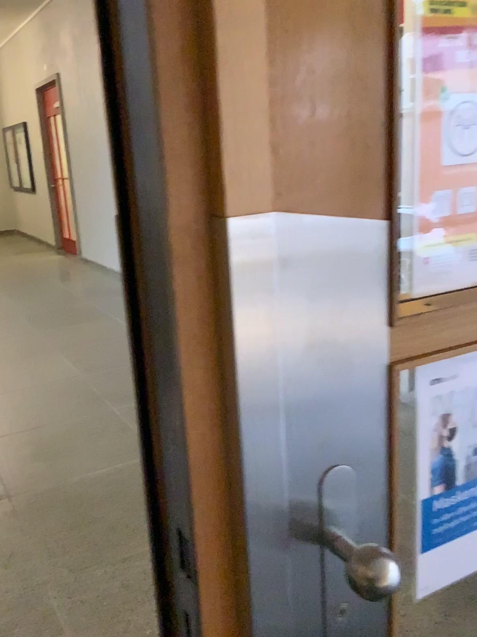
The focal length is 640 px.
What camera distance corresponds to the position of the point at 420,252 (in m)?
0.66

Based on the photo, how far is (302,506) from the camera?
0.62 m

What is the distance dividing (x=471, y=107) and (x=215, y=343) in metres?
0.38

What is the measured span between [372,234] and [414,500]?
32 cm

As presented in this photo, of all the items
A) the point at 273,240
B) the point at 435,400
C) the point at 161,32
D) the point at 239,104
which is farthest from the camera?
the point at 435,400

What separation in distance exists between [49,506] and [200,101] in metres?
2.46

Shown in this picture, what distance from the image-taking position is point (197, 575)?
0.60m

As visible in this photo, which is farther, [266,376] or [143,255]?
[266,376]

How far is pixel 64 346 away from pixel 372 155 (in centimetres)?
445

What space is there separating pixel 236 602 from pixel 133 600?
1.62 m

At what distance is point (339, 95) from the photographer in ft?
1.82

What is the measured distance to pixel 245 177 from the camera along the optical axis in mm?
525

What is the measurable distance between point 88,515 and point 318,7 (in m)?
2.37

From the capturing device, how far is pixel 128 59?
46cm

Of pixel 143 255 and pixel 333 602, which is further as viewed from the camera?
pixel 333 602

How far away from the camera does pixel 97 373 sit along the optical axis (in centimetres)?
424

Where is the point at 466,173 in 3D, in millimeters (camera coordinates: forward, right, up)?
(668, 234, 149)

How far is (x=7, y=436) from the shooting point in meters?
3.34

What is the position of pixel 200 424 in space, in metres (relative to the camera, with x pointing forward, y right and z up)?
(0.54, -0.03, -0.09)

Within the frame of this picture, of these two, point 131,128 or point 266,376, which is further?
point 266,376

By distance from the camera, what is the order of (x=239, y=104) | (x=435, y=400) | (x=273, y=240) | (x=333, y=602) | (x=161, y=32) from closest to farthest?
(x=161, y=32), (x=239, y=104), (x=273, y=240), (x=333, y=602), (x=435, y=400)

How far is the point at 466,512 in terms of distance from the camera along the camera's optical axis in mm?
779

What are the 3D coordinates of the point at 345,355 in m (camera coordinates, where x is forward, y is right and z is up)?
(0.61, 0.10, -0.03)
